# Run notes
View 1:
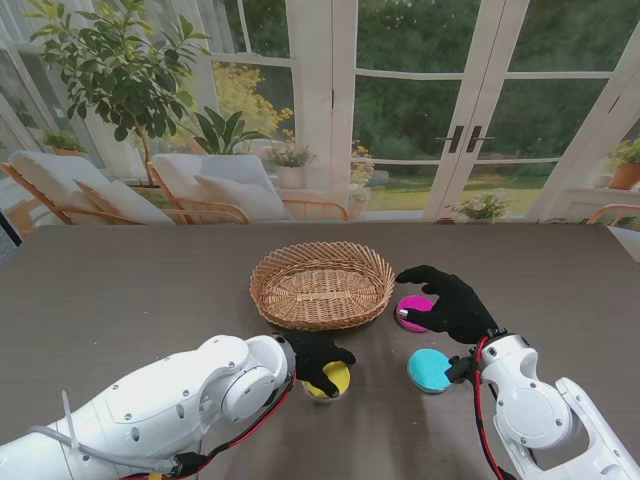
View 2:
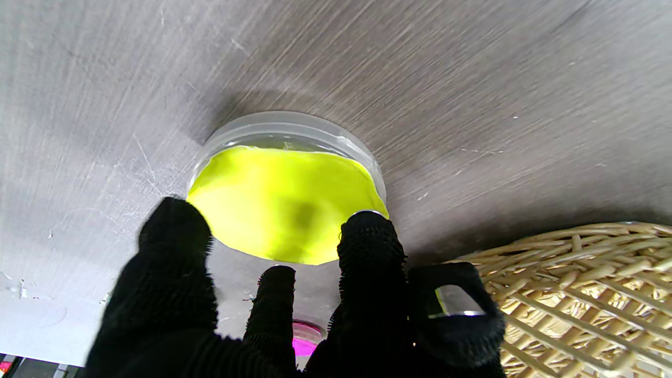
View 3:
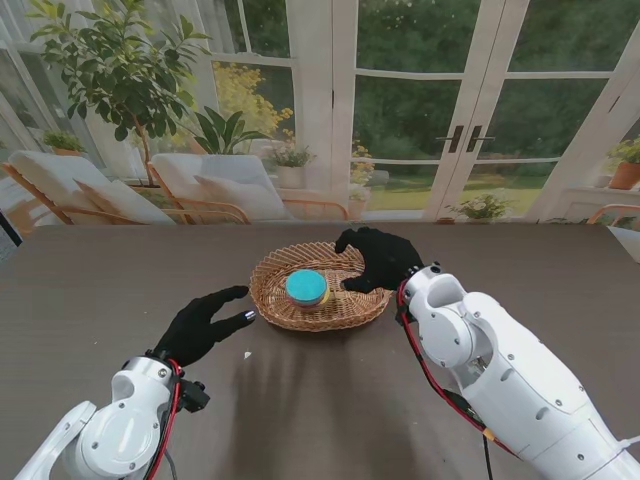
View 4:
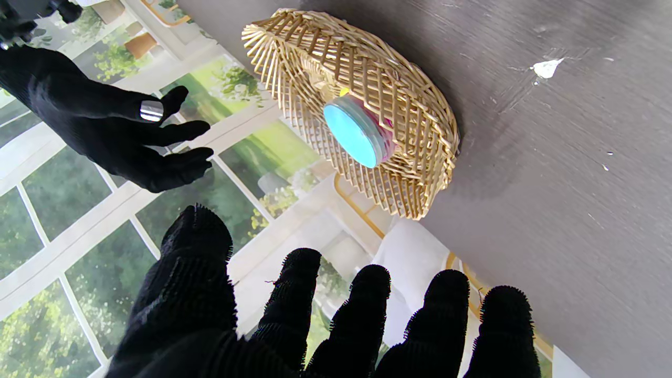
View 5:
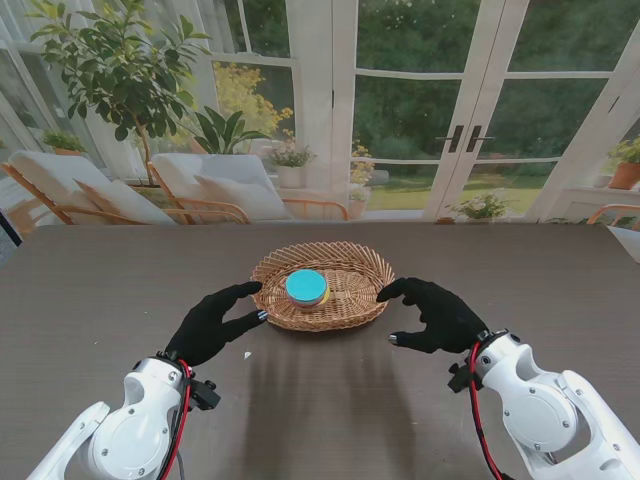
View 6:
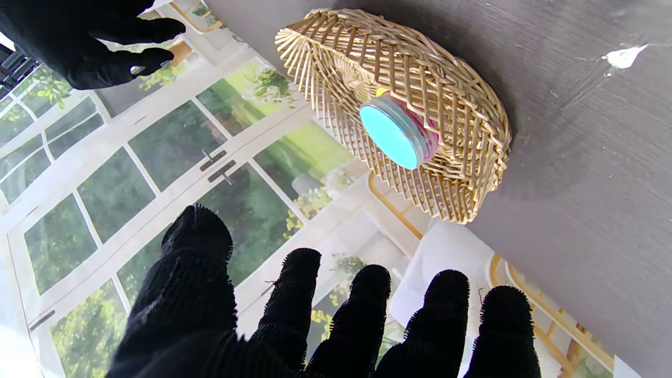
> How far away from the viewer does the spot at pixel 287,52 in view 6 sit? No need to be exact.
~37 cm
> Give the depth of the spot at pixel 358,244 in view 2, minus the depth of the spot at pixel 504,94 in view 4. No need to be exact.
-12 cm
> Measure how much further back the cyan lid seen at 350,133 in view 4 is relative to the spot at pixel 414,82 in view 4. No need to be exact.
~7 cm
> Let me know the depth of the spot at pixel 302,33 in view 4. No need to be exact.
~26 cm
